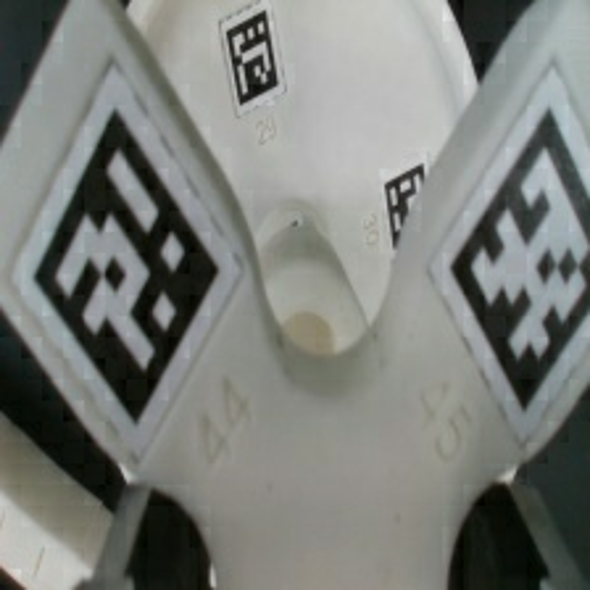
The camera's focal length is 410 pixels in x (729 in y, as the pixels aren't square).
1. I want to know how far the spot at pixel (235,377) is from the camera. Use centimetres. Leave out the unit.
6.7
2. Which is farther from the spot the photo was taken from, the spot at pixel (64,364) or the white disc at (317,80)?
white disc at (317,80)
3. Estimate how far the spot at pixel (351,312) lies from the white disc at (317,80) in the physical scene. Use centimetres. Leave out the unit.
11.2
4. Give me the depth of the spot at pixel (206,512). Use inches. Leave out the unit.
2.8
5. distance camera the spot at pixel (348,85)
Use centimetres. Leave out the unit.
20.3
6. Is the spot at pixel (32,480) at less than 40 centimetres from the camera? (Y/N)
Y.
